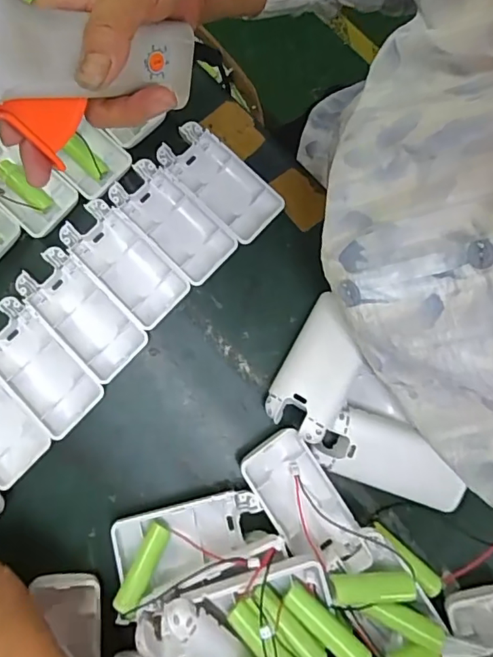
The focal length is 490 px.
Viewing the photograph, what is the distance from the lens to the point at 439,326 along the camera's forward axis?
25.1 centimetres

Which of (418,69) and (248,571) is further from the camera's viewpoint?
(248,571)

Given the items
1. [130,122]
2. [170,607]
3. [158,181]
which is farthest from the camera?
[158,181]

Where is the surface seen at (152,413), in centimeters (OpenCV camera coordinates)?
(-6.7, 5.3, 35.1)

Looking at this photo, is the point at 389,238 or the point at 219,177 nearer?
the point at 389,238

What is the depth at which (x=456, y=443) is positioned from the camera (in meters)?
0.293

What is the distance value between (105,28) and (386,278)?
0.607ft

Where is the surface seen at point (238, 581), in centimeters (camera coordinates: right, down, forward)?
(-0.9, 13.8, 32.5)

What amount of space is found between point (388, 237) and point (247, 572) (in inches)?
8.20

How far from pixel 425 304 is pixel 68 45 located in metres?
0.213

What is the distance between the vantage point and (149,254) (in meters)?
0.344

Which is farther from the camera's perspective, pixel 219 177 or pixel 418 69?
pixel 219 177

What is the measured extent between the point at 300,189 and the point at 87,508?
269 mm

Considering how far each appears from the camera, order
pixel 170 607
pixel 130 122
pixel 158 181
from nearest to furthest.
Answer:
pixel 130 122 < pixel 170 607 < pixel 158 181

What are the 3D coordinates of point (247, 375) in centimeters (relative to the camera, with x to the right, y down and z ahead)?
(-0.2, 2.8, 36.2)

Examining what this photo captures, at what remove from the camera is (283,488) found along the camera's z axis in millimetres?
366

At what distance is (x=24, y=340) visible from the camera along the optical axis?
0.333 metres

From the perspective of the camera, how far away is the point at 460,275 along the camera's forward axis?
0.247 m

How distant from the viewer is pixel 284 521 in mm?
365

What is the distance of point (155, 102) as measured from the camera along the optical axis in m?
0.230

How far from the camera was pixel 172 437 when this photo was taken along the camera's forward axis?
354 mm

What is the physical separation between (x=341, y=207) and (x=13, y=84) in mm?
186

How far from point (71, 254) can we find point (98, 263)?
2.0cm
